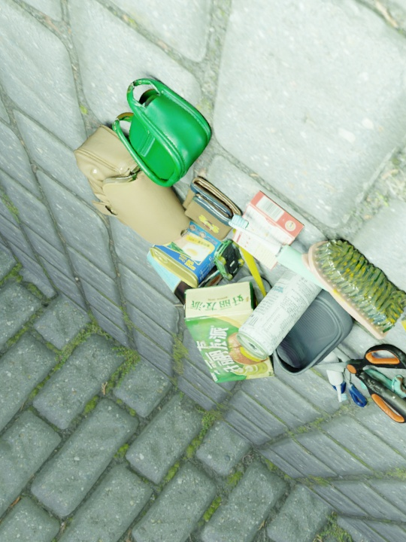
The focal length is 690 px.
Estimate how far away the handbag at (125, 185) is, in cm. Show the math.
Edge pixels: (81, 144), (177, 239)
True size ≈ 21.2 cm
Size in pixels = sqrt((177 - 81)^2 + (239 - 144)^2) = 135 px
Distance from the camera = focal length * true size / size in pixels = 690 * 21.2 / 135 = 108.4 cm
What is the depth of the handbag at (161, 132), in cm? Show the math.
Edge pixels: (127, 89), (204, 150)
True size ≈ 12.5 cm
Size in pixels = sqrt((204 - 127)^2 + (150 - 89)^2) = 98 px
Distance from the camera = focal length * true size / size in pixels = 690 * 12.5 / 98 = 88.0 cm
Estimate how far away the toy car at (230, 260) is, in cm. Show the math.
Edge pixels: (228, 239), (228, 280)
True size ≈ 6.7 cm
Size in pixels = 280 - 239 = 41 px
Distance from the camera = focal length * true size / size in pixels = 690 * 6.7 / 41 = 112.8 cm
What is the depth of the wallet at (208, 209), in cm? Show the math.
Edge pixels: (187, 194), (232, 228)
True size ≈ 8.5 cm
Size in pixels = sqrt((232 - 187)^2 + (228 - 194)^2) = 56 px
Distance from the camera = focal length * true size / size in pixels = 690 * 8.5 / 56 = 104.7 cm
